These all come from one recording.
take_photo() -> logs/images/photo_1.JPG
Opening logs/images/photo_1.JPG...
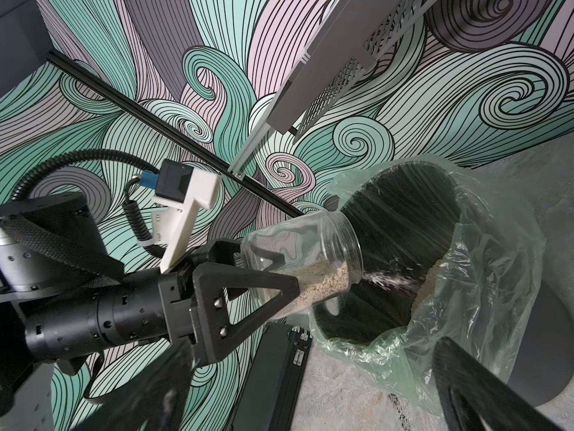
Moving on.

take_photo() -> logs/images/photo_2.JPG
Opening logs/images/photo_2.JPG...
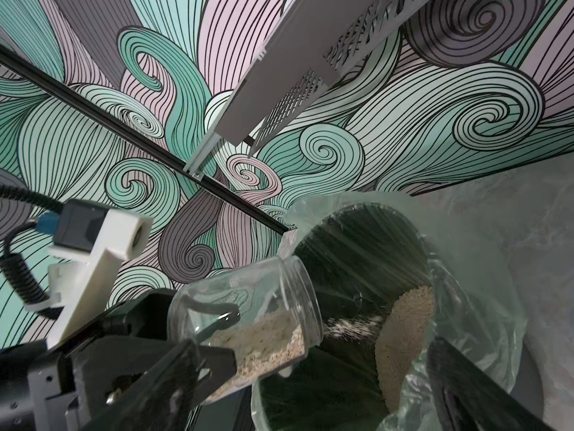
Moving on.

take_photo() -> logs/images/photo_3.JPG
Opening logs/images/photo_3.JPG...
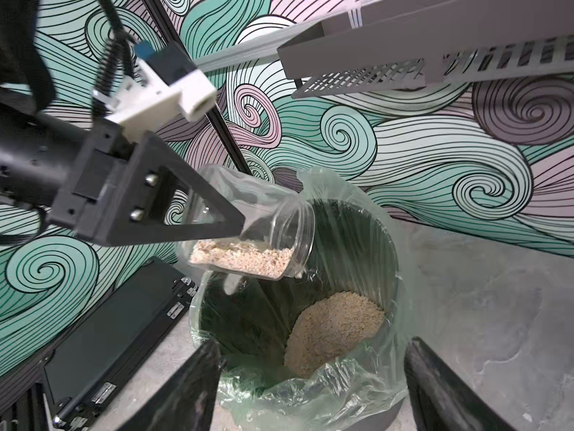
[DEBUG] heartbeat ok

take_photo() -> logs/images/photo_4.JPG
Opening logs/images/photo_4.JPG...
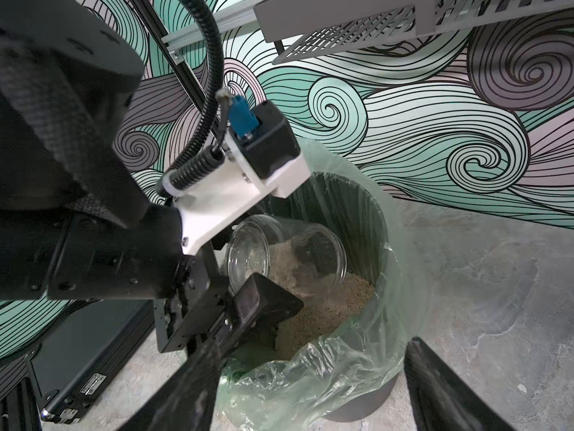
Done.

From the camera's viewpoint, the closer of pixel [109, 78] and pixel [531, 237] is pixel [109, 78].
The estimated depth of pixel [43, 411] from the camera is 0.45 meters.
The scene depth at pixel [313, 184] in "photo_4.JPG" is 0.28 meters.
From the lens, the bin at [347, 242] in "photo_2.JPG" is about 0.29 meters away.
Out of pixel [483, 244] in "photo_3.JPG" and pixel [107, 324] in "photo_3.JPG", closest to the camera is pixel [483, 244] in "photo_3.JPG".
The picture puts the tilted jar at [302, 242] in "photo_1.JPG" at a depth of 0.23 meters.
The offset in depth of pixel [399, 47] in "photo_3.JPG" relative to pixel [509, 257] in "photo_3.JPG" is -0.18 meters.
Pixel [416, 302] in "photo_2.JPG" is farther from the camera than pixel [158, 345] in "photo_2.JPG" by 0.17 meters.
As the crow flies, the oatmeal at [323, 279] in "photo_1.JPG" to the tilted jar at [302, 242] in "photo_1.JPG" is 0.04 meters.
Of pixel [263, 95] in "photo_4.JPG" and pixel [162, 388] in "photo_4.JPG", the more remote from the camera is pixel [263, 95] in "photo_4.JPG".
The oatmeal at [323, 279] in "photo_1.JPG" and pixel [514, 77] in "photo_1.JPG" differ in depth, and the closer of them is the oatmeal at [323, 279] in "photo_1.JPG".
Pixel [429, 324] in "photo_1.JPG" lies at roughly 0.16 meters from the camera.
